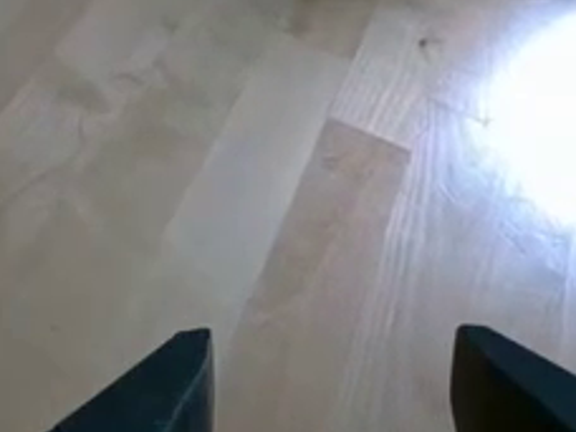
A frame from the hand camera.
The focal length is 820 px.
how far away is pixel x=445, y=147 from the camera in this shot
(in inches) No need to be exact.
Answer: 17 inches
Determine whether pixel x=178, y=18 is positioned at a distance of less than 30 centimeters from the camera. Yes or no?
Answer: No
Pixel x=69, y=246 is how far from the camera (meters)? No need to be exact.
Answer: 0.34 meters
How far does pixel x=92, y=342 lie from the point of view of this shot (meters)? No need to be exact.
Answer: 0.32 meters
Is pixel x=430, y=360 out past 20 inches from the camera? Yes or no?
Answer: No
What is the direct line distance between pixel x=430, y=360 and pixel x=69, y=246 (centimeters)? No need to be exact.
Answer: 16 centimeters
